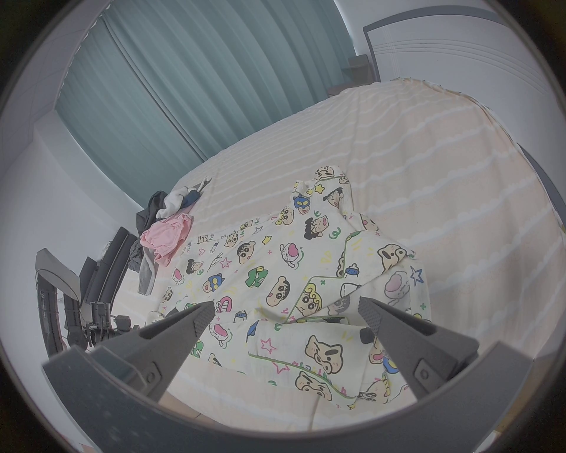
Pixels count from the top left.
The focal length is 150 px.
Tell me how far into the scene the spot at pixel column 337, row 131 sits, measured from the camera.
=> Roughly 473 mm.
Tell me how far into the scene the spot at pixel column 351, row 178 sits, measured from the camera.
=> Roughly 319 mm.
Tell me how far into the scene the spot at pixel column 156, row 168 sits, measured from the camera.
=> Roughly 1475 mm.
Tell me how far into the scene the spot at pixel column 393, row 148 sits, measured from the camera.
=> Roughly 287 mm.
